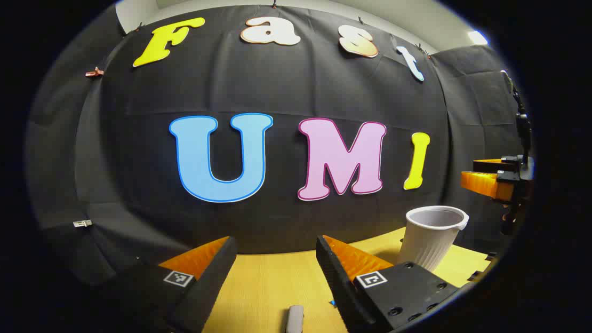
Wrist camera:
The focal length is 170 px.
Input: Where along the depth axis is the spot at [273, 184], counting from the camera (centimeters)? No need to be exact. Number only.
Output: 45
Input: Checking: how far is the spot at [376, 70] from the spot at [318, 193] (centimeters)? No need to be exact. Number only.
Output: 58
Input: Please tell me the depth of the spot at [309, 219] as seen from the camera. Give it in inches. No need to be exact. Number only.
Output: 20
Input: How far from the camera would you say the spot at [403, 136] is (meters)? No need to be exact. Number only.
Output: 0.54
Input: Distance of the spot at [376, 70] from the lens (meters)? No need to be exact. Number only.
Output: 0.52
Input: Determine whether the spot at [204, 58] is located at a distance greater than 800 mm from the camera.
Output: No.
